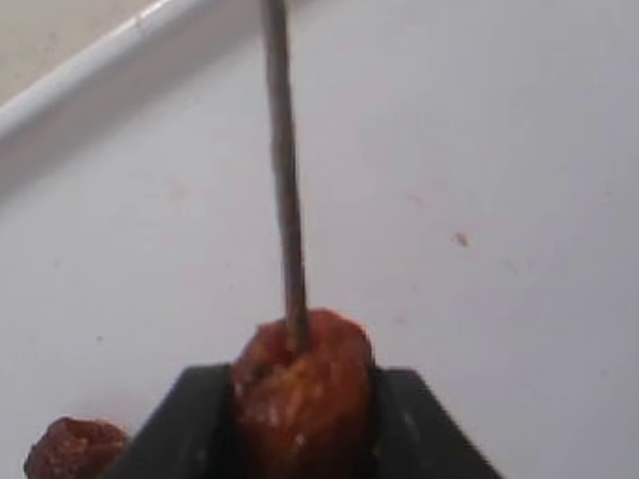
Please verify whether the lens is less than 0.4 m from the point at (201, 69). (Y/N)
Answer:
Y
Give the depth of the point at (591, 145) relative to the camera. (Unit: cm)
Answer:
22.5 cm
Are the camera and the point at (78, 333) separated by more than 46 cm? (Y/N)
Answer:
N
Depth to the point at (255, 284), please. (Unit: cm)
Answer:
24.1 cm
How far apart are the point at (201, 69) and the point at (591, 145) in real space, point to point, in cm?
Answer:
10.0 cm
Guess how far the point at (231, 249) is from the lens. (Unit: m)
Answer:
0.241 m
